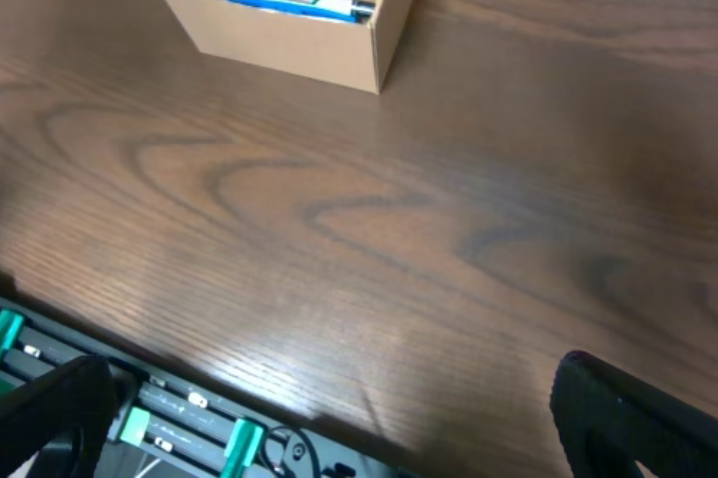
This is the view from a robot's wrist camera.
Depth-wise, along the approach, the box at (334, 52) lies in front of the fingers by 13.3 inches.
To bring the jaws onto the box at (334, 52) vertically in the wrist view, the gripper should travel 1.3 inches up.
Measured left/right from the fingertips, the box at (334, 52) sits 0.1 inches right.
